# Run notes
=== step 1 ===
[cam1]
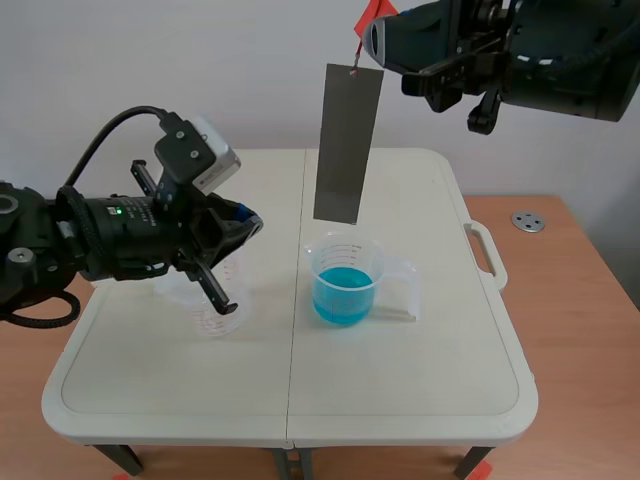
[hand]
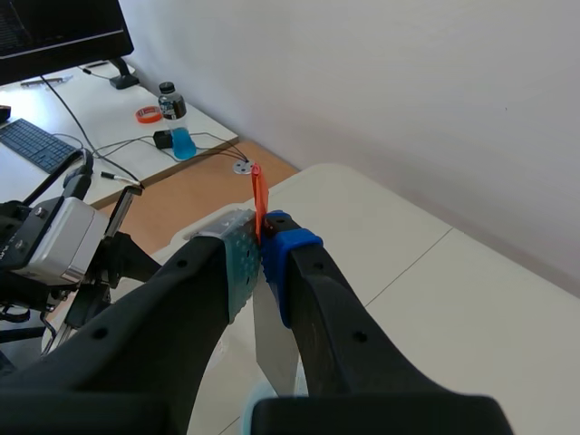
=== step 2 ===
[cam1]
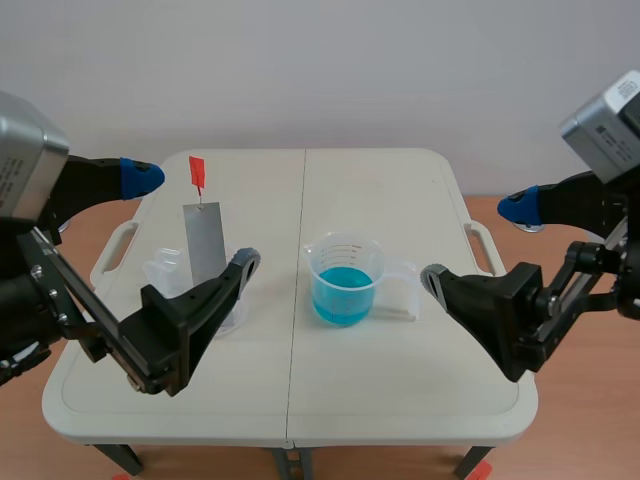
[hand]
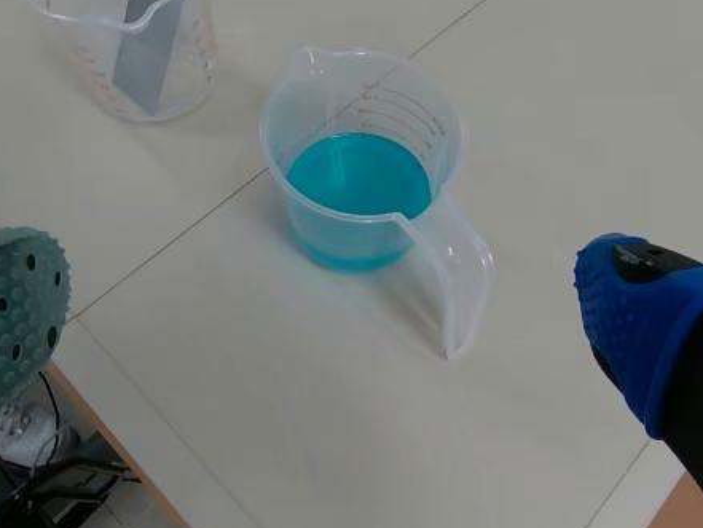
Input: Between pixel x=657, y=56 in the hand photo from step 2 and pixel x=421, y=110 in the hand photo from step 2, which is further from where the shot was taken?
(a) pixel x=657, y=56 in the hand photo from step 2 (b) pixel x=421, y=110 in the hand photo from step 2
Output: (a) pixel x=657, y=56 in the hand photo from step 2
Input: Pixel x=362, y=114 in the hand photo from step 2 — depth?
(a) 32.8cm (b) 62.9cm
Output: (a) 32.8cm
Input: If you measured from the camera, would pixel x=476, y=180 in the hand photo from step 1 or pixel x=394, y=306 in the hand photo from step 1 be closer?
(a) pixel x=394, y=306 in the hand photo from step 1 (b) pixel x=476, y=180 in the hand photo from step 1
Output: (a) pixel x=394, y=306 in the hand photo from step 1
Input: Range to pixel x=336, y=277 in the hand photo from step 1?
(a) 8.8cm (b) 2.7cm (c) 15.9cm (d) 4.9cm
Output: (a) 8.8cm
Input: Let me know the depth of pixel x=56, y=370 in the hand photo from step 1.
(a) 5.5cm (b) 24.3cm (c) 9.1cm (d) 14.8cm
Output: (a) 5.5cm
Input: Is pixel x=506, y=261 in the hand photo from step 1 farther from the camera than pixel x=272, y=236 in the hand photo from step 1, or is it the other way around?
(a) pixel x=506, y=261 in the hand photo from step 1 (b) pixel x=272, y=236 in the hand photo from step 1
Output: (a) pixel x=506, y=261 in the hand photo from step 1
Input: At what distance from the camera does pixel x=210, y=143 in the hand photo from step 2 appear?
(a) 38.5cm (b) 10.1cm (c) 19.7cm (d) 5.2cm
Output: (a) 38.5cm
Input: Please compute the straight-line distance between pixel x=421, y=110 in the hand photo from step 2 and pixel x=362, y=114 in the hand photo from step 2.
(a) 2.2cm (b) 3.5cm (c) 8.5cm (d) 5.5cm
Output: (b) 3.5cm
